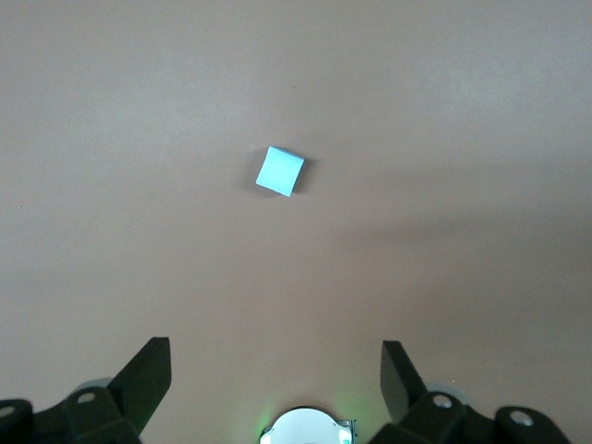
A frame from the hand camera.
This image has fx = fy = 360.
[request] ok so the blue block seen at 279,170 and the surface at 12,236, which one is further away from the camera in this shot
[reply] surface at 12,236
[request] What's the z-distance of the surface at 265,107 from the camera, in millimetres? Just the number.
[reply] 593
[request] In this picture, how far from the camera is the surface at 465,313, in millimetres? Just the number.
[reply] 670
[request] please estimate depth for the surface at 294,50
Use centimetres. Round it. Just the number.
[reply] 57
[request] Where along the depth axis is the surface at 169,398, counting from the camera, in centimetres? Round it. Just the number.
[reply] 72
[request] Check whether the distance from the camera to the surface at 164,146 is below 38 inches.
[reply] yes
